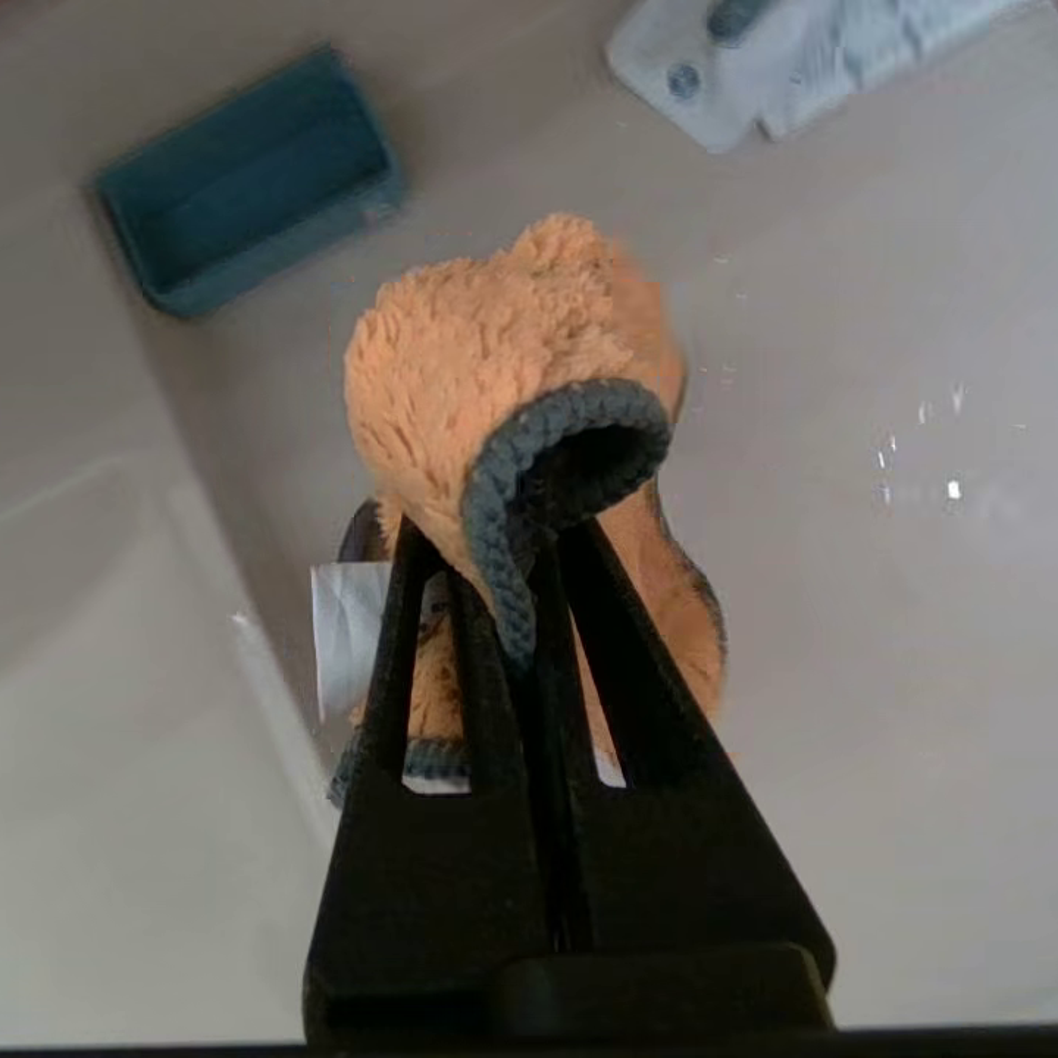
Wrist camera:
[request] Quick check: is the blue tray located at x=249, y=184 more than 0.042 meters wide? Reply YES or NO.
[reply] YES.
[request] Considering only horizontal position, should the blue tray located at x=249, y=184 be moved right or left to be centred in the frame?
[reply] Right.
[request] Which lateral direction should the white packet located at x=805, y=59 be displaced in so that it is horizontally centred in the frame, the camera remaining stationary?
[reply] Left.
